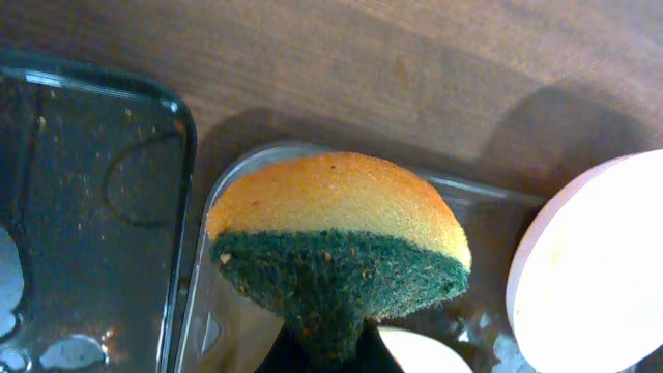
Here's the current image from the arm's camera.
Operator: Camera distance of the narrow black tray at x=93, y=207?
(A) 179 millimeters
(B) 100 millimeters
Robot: (A)
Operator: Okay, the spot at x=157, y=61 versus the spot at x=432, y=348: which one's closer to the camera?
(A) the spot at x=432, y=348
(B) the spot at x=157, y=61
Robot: (B)
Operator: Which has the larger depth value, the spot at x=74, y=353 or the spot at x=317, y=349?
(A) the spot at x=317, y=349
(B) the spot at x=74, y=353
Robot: (B)
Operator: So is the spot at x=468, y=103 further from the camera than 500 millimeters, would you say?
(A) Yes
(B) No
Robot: (B)
